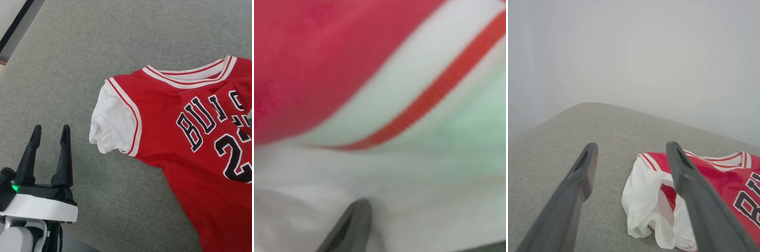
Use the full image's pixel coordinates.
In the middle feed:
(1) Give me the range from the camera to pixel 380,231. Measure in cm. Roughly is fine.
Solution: 9 centimetres.
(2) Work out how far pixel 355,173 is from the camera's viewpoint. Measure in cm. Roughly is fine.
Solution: 10 centimetres.
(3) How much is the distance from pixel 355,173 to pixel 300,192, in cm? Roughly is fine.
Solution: 2 centimetres.
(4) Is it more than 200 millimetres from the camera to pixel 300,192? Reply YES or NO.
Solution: NO.
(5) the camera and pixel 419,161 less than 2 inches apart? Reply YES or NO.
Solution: NO.
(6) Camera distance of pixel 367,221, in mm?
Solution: 93 millimetres.
